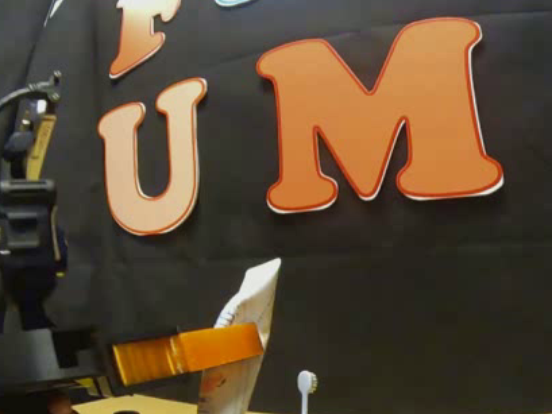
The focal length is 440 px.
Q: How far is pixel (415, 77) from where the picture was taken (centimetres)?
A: 60.1 centimetres.
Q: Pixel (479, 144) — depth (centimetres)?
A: 55.7 centimetres.
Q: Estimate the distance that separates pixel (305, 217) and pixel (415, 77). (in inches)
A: 11.3 inches.
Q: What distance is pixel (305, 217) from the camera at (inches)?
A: 26.6 inches.
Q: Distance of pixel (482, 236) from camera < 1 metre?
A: Yes.
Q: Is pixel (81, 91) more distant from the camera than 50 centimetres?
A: Yes.
